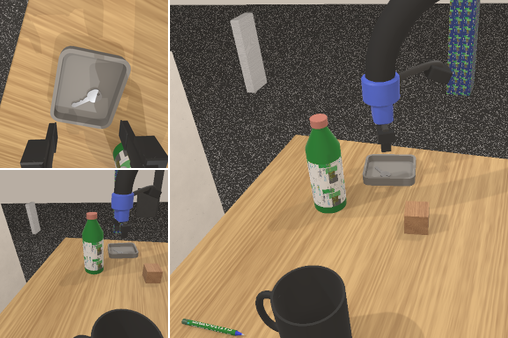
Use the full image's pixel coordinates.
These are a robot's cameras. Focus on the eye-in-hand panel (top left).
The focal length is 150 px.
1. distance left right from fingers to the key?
right 8 mm
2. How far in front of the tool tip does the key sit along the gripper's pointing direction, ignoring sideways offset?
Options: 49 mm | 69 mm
69 mm
